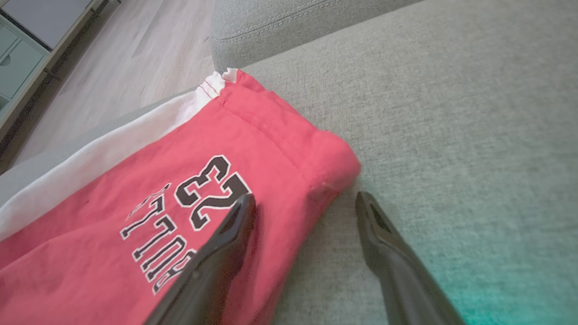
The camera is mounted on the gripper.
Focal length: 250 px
Operator: The spot at pixel (225,111) or the spot at pixel (209,305), farther from camera?
Robot: Probably the spot at pixel (225,111).
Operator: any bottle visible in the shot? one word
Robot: No
Operator: Need depth of the red cloth @ (130,220) from the camera.
Robot: Maybe 13.2 cm.
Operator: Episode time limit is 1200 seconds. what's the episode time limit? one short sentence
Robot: The episode time limit is 1200 seconds.
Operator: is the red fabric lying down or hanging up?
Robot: lying down
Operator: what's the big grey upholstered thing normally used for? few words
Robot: sitting or lounging on
